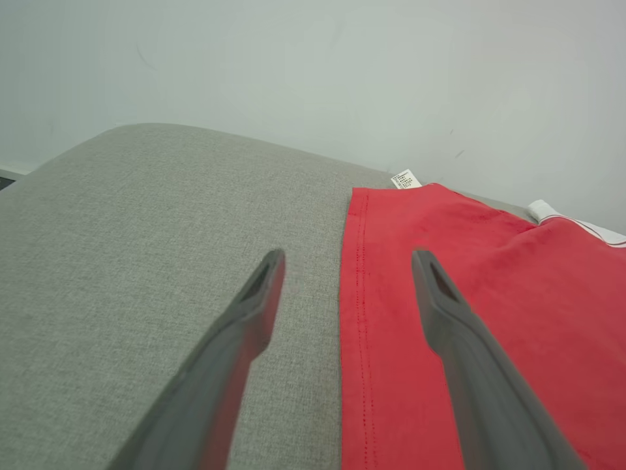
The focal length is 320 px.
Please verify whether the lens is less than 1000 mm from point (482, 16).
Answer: yes
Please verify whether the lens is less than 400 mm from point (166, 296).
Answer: yes
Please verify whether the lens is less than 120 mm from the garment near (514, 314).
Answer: no
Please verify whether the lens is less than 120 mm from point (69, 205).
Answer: no
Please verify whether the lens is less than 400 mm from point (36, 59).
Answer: no
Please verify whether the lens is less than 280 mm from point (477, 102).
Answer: no
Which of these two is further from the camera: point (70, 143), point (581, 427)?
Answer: point (70, 143)
